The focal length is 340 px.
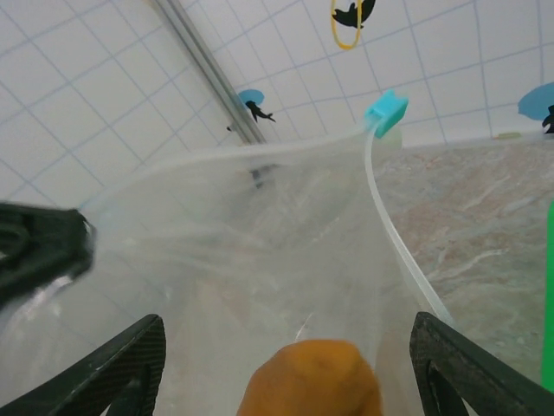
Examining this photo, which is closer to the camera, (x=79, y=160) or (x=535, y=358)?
(x=535, y=358)

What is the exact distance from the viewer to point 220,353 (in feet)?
1.51

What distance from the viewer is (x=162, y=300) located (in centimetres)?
63.8

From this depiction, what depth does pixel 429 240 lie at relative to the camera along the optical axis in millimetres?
420

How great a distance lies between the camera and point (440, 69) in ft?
1.63

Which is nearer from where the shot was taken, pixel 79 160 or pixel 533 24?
pixel 533 24

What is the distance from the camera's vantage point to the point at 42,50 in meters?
0.53

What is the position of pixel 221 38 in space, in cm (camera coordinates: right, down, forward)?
(-11.8, -33.8, 67.1)

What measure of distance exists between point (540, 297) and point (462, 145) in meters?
0.30

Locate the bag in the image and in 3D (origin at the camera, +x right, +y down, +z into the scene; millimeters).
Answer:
[234,260], at (-83, 94, 614)

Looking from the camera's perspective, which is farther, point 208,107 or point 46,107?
point 208,107

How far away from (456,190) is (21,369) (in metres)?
0.69

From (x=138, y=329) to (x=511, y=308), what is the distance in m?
0.35

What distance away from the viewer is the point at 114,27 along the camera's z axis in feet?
1.97

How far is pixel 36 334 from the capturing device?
0.53 m

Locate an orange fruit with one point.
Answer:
(311, 380)

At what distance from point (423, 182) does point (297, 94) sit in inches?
12.22

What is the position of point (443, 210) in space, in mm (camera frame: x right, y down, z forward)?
(215, 2, 445)

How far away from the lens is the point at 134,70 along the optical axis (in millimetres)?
628
